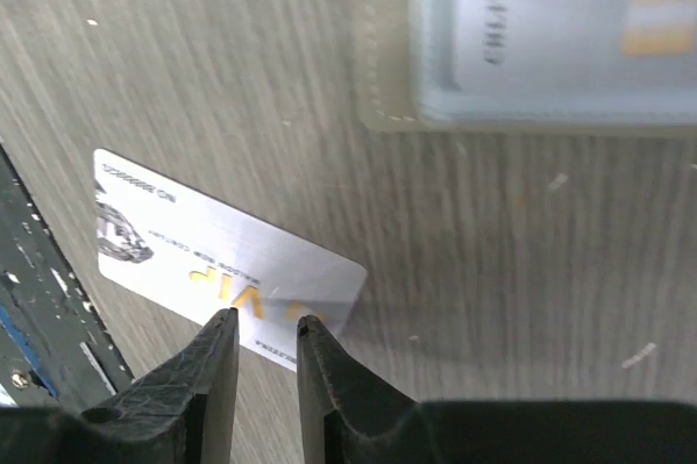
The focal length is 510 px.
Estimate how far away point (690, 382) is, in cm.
11.3
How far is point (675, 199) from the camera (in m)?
0.093
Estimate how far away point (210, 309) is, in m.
0.168
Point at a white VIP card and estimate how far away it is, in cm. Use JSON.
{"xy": [200, 257], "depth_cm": 15.5}
